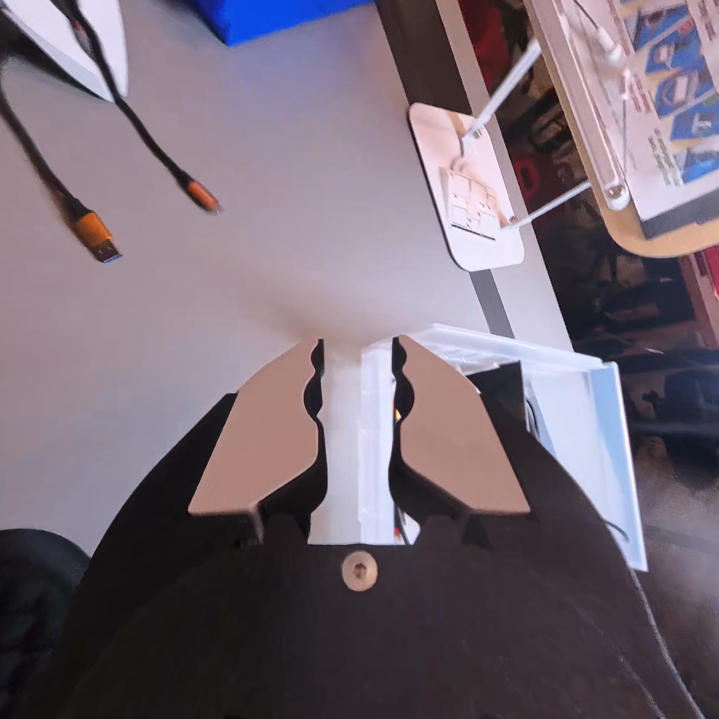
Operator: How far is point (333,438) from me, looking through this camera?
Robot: 27.1 centimeters
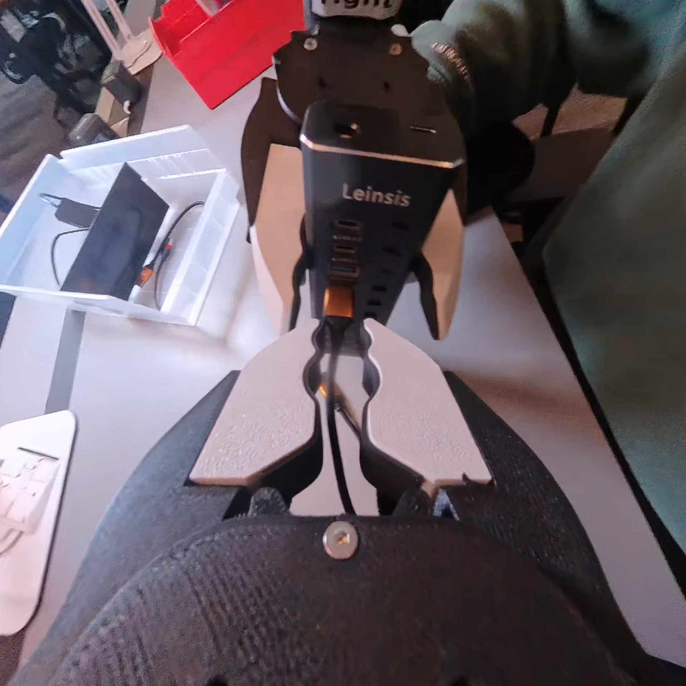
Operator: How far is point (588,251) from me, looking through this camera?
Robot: 20.1 centimeters
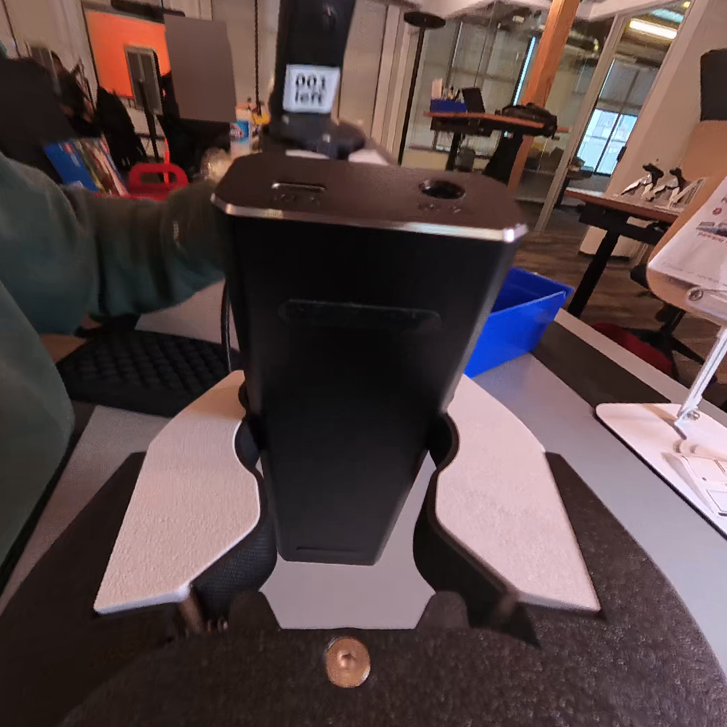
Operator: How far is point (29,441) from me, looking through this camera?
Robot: 25.0 centimeters
